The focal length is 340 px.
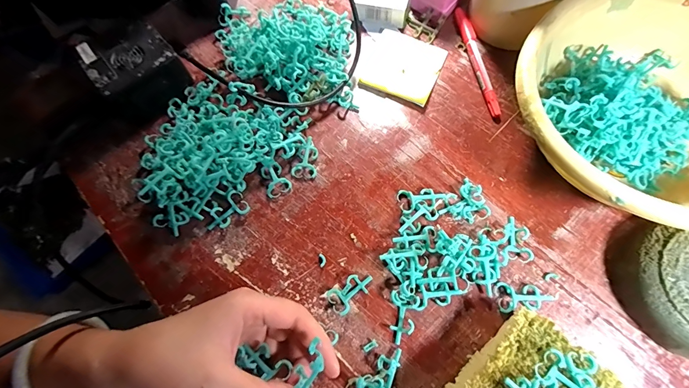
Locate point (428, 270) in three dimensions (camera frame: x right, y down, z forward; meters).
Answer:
(0.071, 0.065, 0.285)

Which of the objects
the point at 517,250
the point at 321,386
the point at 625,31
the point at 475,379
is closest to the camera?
the point at 475,379

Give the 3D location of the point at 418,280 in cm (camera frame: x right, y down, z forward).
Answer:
(6.2, 7.2, 28.0)

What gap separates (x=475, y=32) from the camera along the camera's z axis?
369mm

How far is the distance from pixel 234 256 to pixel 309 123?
14.7cm

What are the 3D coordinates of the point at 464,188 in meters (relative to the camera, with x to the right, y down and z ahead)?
(0.109, -0.005, 0.307)

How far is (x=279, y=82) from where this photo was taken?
1.108 feet

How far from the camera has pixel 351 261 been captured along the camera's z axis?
0.969 ft

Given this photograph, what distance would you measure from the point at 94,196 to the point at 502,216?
1.250 ft

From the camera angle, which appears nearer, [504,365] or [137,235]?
[504,365]

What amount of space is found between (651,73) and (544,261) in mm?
221

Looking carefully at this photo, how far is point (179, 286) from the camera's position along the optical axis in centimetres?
28.8

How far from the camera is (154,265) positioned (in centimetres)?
29.7

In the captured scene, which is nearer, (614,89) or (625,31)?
(614,89)

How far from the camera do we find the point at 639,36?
32.6 cm

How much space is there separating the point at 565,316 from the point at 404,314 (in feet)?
0.430

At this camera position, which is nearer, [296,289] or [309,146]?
[296,289]

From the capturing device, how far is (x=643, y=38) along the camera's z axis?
32.7cm

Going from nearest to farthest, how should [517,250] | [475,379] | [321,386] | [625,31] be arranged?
1. [475,379]
2. [321,386]
3. [517,250]
4. [625,31]

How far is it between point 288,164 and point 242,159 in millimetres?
44

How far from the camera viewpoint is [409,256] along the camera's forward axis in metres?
0.282

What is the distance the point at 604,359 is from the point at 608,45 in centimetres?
29.0

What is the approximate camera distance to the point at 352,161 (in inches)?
12.95
